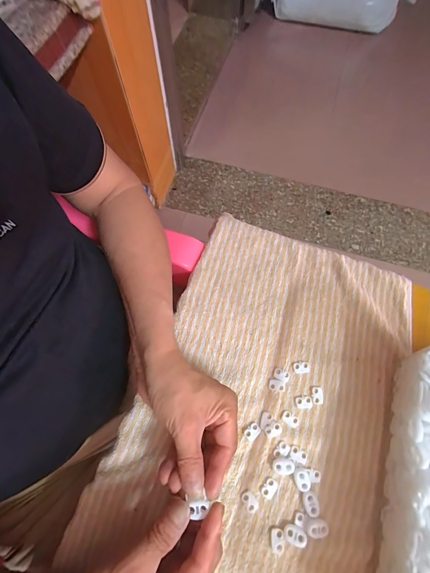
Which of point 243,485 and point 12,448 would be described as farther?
point 243,485

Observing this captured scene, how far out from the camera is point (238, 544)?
27.8 centimetres

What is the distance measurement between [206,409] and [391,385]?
22.7 cm

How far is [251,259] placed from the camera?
0.39 metres

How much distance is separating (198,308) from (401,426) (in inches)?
9.80

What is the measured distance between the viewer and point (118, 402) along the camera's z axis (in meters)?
0.36

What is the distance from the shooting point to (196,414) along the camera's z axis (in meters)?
0.25

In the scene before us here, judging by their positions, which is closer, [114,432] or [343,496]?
[343,496]

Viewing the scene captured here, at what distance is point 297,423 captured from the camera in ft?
1.03

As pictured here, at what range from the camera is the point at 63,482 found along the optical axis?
344 mm

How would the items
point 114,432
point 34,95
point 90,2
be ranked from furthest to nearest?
point 90,2, point 114,432, point 34,95

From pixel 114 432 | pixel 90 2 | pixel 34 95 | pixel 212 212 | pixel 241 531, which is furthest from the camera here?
pixel 212 212

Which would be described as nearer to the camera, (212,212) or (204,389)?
(204,389)

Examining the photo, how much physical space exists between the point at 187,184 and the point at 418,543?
1.03m

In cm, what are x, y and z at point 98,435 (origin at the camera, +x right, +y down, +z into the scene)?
(-15.0, 19.1, 35.9)

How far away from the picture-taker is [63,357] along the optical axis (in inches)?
10.68

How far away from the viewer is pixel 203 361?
33.6 cm

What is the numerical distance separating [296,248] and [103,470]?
350 millimetres

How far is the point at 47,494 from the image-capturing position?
1.102 ft

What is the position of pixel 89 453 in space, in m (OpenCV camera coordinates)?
(-0.161, 0.215, 0.360)

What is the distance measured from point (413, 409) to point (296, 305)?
157 mm

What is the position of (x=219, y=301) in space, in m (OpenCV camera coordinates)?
(0.006, 0.019, 0.362)

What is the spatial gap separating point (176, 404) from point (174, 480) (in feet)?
0.23
